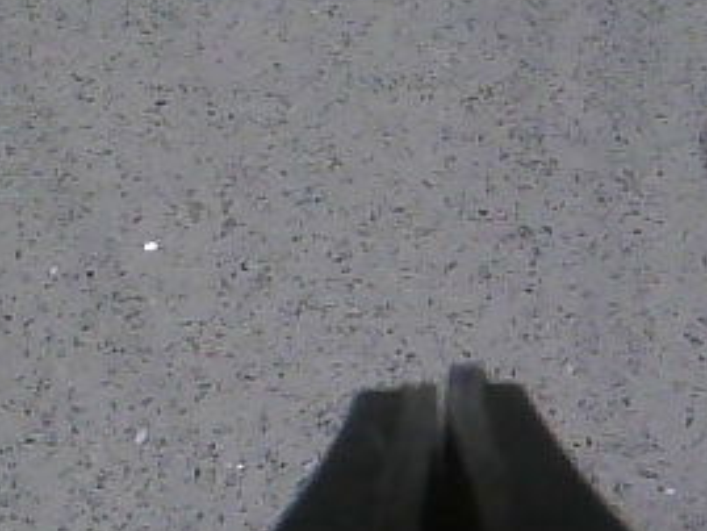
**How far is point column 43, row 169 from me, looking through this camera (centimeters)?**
Approximately 50.3 cm.

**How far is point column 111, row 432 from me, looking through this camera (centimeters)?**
Approximately 44.0 cm.

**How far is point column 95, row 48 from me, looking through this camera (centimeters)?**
Approximately 53.1 cm.

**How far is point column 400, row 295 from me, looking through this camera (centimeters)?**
Approximately 44.9 cm.

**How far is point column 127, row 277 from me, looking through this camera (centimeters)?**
Approximately 47.1 cm.

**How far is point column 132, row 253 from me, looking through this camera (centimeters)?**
Approximately 47.6 cm.

